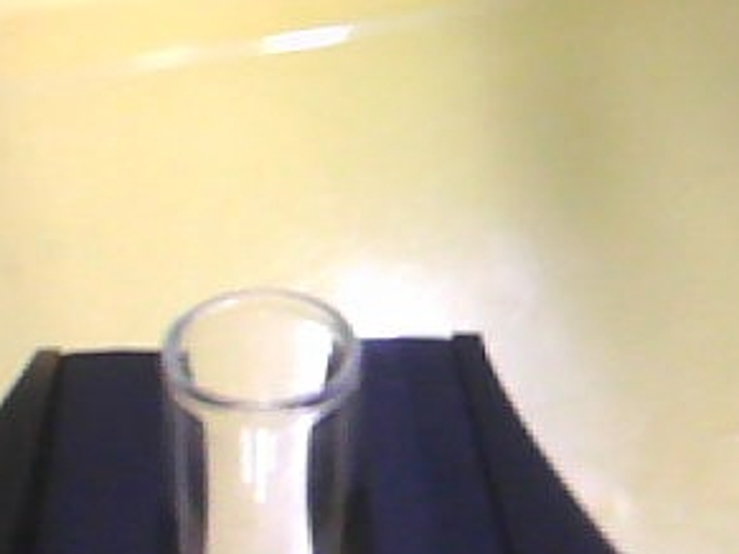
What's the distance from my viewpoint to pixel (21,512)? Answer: Roughly 9 centimetres from the viewpoint.
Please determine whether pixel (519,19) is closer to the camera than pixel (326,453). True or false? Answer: false
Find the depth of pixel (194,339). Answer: 11 centimetres or so.
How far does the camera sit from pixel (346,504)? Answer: The depth is 10 centimetres.
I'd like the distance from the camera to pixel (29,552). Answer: The camera is 9 centimetres from pixel (29,552).
